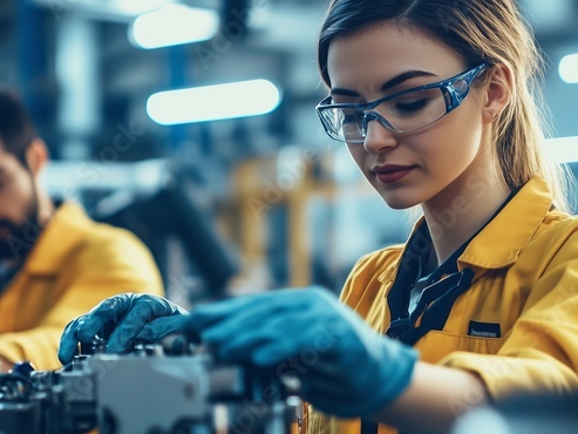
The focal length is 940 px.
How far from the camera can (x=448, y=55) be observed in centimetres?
131

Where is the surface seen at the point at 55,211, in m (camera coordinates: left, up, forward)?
(0.68, 0.02, 2.87)

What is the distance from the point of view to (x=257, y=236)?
8.63m

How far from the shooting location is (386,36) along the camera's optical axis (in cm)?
128

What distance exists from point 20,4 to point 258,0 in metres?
1.39

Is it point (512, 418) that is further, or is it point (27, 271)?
point (27, 271)

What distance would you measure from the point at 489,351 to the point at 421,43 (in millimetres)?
434

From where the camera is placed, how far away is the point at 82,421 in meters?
1.11

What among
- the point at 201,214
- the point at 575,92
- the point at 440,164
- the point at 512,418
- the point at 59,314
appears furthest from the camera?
the point at 575,92

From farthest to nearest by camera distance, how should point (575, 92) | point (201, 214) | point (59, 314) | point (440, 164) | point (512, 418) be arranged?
point (575, 92) → point (201, 214) → point (59, 314) → point (440, 164) → point (512, 418)

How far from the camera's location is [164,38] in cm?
547

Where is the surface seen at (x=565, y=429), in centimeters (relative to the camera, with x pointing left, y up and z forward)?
(-26, -20, 85)

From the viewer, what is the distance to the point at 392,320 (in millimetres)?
1460

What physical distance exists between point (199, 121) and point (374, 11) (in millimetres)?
5036

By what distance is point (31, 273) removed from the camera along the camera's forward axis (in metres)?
2.74

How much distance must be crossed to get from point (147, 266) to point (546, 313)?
1705 mm

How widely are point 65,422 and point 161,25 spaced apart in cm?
454

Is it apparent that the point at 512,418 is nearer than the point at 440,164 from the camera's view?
Yes

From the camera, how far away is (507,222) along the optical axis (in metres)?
1.36

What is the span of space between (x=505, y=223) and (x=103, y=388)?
64 centimetres

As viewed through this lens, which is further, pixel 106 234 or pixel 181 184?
pixel 181 184

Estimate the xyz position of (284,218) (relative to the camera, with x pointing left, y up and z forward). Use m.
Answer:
(0.04, -0.02, 8.88)

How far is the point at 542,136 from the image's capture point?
5.01 feet
